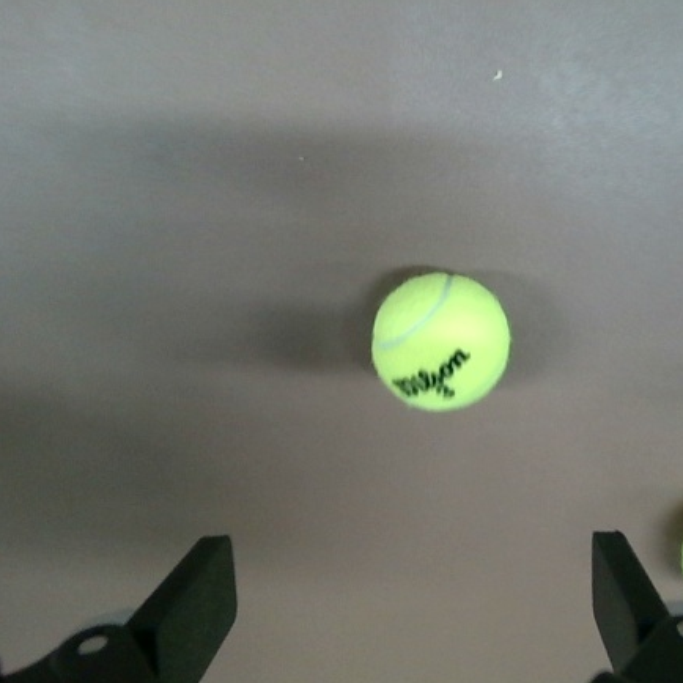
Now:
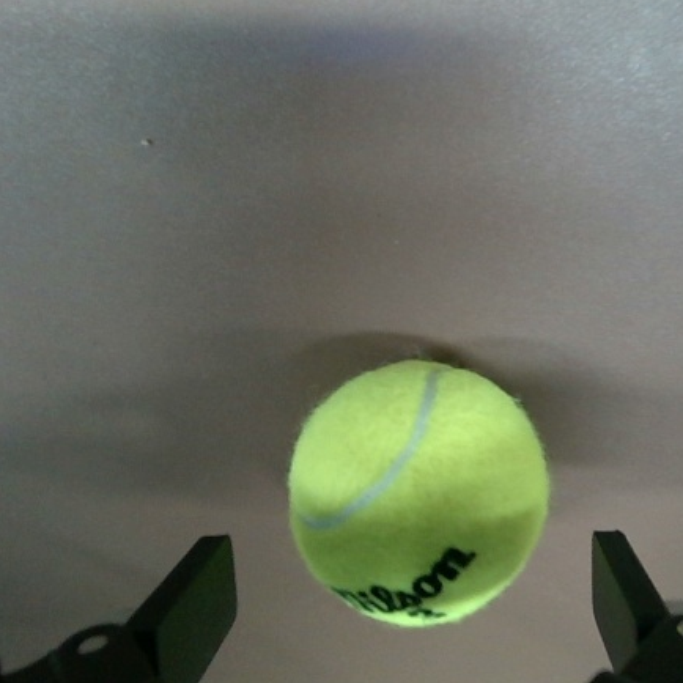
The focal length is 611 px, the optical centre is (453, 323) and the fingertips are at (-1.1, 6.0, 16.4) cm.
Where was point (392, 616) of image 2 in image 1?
[424, 396]
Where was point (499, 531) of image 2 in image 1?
[482, 348]
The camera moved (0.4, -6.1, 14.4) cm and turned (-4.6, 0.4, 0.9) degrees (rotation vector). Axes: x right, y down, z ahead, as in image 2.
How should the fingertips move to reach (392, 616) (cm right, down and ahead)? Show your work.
In image 1: (424, 396)
Lens distortion: small
Without the rotation = (424, 396) rotated by (4.6, -0.4, -0.9) degrees = (421, 347)
Shift in y = 347 - 616 = -269 px
Pixels from centre = 347 - 323 = 24 px
Depth = (focal length × move down - pixels from centre × move ahead) / shift = (611 × (-6.1) - 24 × 14.4) / (-269) = (-3727.1 - 345.6) / (-269) = -4072.7 / (-269) = 15.1 cm
Right of the camera = (x - centre x) × depth / focal length = (392 - 453) × 15.1 / 611 = -1.5 cm
Down from the camera = (y - centre y) × depth / focal length = (616 - 323) × 15.1 / 611 = 7.2 cm
From the fingertips = (right, down, depth) - fingertips = (-1.5, 7.2, 15.1) - (-1.1, 6.0, 16.4) = (-0.4, 1.2, -1.3) cm
Between the fingers? maybe
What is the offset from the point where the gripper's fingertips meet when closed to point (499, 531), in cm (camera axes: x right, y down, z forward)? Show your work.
In image 1: (482, 348)
Lens distortion: small
Without the rotation = (482, 348) rotated by (4.6, -0.4, -0.9) degrees = (478, 298)
Shift in y = 298 - 531 = -233 px
Pixels from centre = 298 - 323 = -25 px
Depth = (focal length × move down - pixels from centre × move ahead) / shift = (611 × (-6.1) - (-25) × 14.4) / (-233) = (-3727.1 - (-360)) / (-233) = -3367.1 / (-233) = 14.5 cm
Right of the camera = (x - centre x) × depth / focal length = (499 - 453) × 14.5 / 611 = 1.1 cm
Down from the camera = (y - centre y) × depth / focal length = (531 - 323) × 14.5 / 611 = 4.9 cm
From the fingertips = (right, down, depth) - fingertips = (1.1, 4.9, 14.5) - (-1.1, 6.0, 16.4) = (2.2, -1.1, -1.9) cm
Between the fingers? maybe
